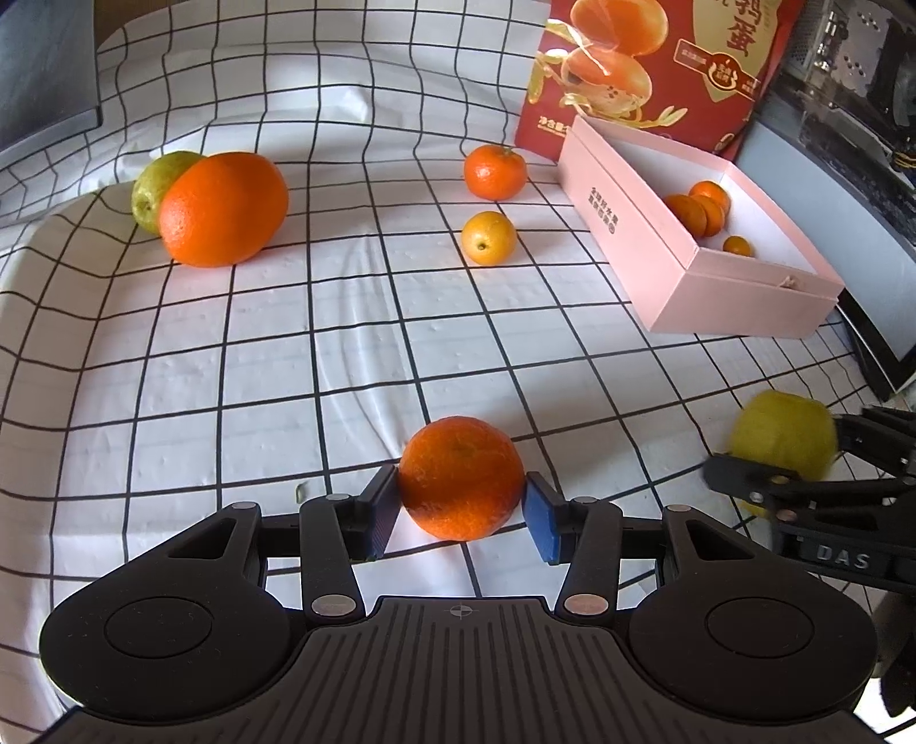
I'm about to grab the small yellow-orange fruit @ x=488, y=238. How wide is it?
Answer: Roughly 0.033 metres.
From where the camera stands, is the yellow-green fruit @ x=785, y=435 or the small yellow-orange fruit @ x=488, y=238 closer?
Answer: The yellow-green fruit.
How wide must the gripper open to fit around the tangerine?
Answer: Roughly 0.041 metres.
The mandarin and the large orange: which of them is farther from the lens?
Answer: The mandarin.
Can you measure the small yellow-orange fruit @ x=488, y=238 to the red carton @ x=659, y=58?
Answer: Roughly 0.266 metres.
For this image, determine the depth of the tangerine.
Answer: Roughly 0.129 metres.
